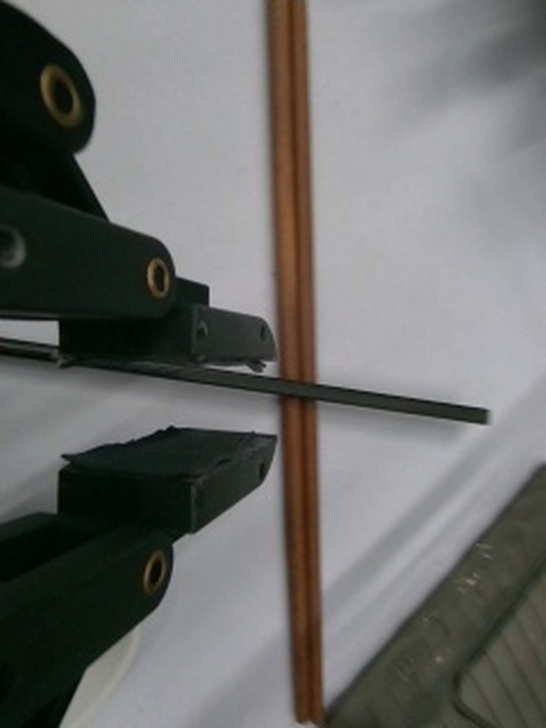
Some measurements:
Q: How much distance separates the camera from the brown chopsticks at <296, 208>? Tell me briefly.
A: 17.1 cm or so.
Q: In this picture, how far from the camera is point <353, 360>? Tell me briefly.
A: Looks like 18.2 cm.
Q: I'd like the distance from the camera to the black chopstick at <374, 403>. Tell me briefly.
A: I'd say 17.8 cm.
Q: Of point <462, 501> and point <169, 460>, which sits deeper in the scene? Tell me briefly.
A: Point <462, 501> sits farther back.
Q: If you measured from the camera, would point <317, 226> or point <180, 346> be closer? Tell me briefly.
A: Going with point <180, 346>.
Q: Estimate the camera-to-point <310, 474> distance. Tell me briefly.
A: About 16.5 cm.
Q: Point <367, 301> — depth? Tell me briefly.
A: Depth: 18.7 cm.
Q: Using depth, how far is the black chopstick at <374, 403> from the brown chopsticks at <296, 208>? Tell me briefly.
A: 7.4 cm
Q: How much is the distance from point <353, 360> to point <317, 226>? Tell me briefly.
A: Just about 5.1 cm.
